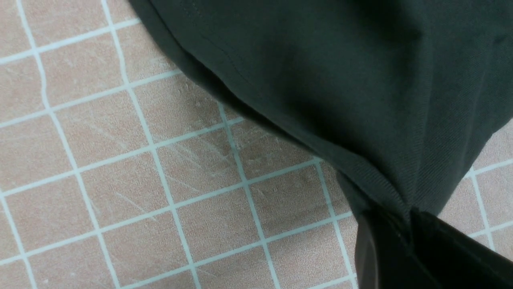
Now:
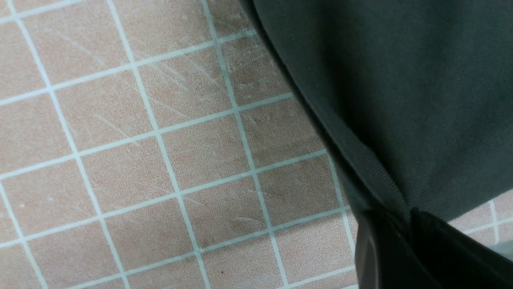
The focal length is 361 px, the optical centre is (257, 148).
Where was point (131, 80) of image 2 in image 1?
[150, 160]
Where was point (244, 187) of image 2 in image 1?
[255, 257]
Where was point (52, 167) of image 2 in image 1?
[75, 243]
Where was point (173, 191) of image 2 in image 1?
[187, 263]
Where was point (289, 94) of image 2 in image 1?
[294, 167]
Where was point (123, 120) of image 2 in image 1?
[142, 197]
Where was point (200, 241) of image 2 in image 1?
out of view
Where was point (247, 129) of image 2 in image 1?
[256, 201]
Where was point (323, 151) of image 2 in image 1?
[328, 220]
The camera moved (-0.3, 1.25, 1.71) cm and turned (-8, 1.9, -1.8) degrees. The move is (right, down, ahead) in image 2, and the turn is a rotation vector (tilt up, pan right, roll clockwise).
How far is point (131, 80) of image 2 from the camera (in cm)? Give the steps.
Match in image 1: (150, 160)
Lens distortion: small
Corrected for the turn = (150, 160) rotated by (8, -1.9, 1.8) degrees = (137, 106)
Parallax in y = 106 - 80 = 26 px
Pixels from centre = 106 - 148 = -42 px
Depth = (focal length × move down - pixels from centre × move ahead) / parallax = (361 × 1.25 - (-42) × 1.71) / 26 = (451.25 - (-71.82)) / 26 = 523.07 / 26 = 20.1 cm
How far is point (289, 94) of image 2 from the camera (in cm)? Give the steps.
Match in image 1: (294, 167)
Lens distortion: small
Corrected for the turn = (294, 167) rotated by (8, -1.9, 1.8) degrees = (282, 117)
Parallax in y = 117 - 94 = 23 px
Pixels from centre = 117 - 148 = -31 px
Depth = (focal length × move down - pixels from centre × move ahead) / parallax = (361 × 1.25 - (-31) × 1.71) / 23 = (451.25 - (-53.01)) / 23 = 504.26 / 23 = 21.9 cm
